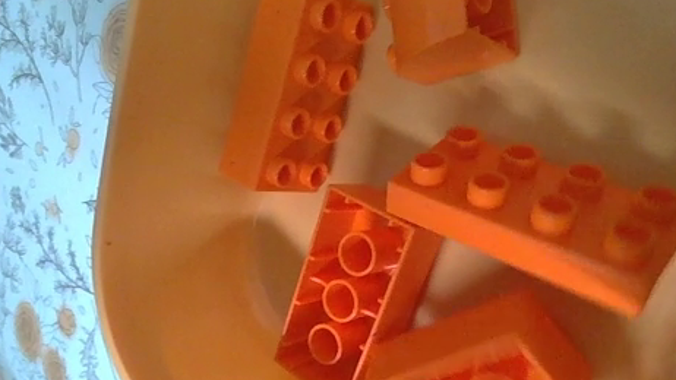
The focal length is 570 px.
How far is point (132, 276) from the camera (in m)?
0.19
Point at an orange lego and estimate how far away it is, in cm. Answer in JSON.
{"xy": [310, 32], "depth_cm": 16.6}
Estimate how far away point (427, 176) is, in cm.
14.0
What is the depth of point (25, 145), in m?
0.36
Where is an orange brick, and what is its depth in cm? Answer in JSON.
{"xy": [369, 262], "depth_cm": 16.8}
